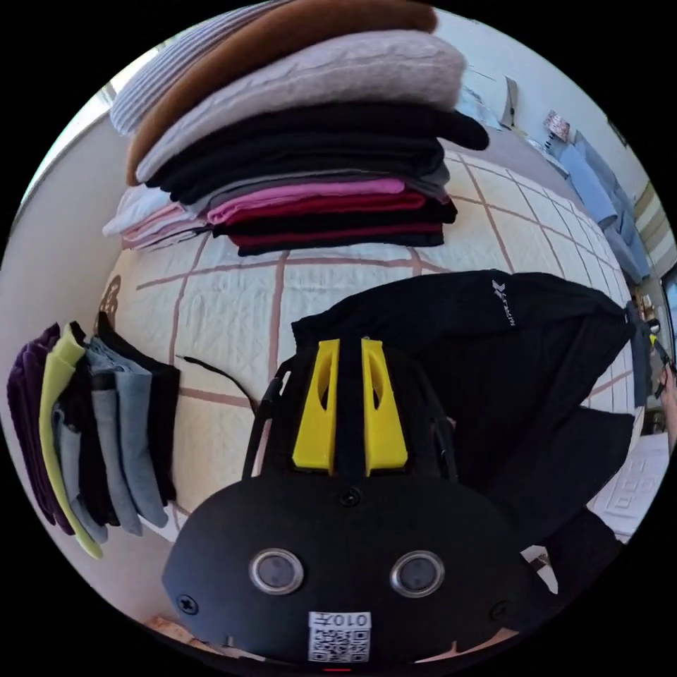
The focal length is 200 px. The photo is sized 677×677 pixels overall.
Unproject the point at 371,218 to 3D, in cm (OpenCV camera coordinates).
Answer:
(4.1, -17.4, 23.7)

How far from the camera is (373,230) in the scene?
0.839 ft

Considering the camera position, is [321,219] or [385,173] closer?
[385,173]

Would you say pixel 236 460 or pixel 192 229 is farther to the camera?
pixel 192 229

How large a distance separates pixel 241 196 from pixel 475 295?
13.09 inches

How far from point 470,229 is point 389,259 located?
0.189 metres

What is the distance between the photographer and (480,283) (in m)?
0.228

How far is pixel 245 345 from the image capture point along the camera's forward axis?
26.8 cm

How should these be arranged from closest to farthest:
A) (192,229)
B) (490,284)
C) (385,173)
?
(385,173) → (490,284) → (192,229)

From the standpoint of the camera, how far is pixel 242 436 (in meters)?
0.238

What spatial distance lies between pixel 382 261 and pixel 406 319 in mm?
103

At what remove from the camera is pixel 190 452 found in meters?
0.234

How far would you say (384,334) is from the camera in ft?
0.760

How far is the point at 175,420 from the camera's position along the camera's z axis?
0.815 ft

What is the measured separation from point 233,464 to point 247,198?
0.359 meters

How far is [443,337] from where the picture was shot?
21.9 centimetres

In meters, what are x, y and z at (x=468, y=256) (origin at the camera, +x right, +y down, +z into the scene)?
(0.212, -0.149, 0.272)

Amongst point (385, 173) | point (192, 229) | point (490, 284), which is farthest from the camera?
point (192, 229)

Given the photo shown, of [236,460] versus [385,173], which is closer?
[385,173]

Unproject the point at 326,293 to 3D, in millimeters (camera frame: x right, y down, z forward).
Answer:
(-22, -74, 273)

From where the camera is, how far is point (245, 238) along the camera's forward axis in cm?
26.8

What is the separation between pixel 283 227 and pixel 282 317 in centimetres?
13.4

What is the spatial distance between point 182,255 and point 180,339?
0.688ft
